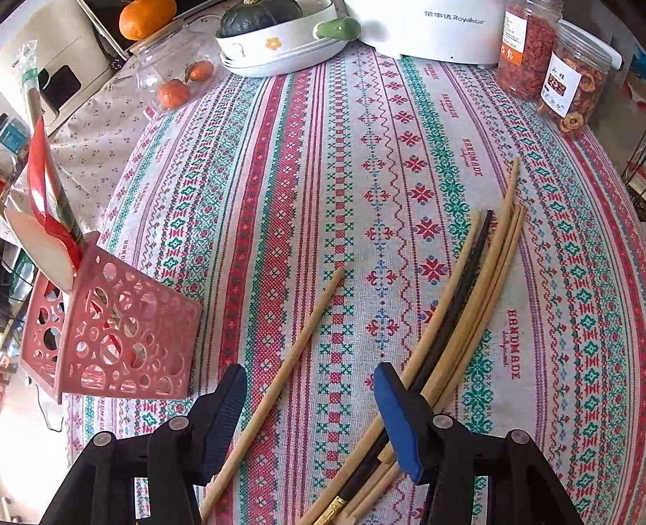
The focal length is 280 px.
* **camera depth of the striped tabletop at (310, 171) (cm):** 20
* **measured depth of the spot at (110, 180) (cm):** 47
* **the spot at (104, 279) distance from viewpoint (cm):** 10
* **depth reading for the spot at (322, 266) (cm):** 17
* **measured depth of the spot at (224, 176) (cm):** 22
